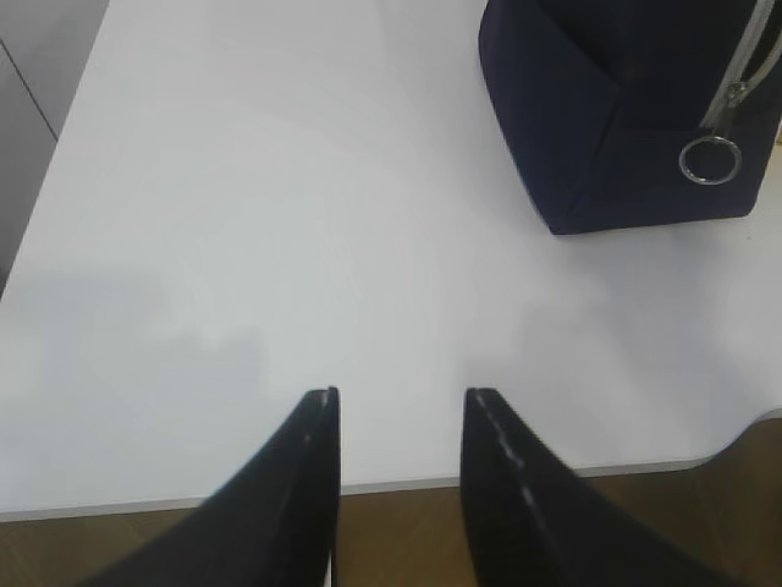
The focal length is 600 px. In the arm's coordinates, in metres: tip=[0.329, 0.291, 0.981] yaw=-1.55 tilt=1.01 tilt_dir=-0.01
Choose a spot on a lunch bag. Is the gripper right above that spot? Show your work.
Lunch bag: pixel (610, 109)
Spot straight below the gripper: below the picture
Offset right in the picture ≈ 0.118 m
Offset up in the picture ≈ 0.220 m
Picture right, in the arm's axes = (cos(yaw), sin(yaw)) = (cos(-1.55), sin(-1.55)) = (0.021, -1.000)
Picture up, in the arm's axes = (-sin(yaw), cos(yaw)) = (1.000, 0.021)
Move = offset right × picture right + offset up × picture up = 0.118 × (0.021, -1.000) + 0.220 × (1.000, 0.021) = (0.222, -0.113) m
Target = tip + move = (0.329, 0.291) + (0.222, -0.113) = (0.551, 0.178) m
Distance to move = √(0.222² + (-0.113)²) = 0.249 m
Lined up (within 0.02 m)? 0.249 ≥ 0.02, so no
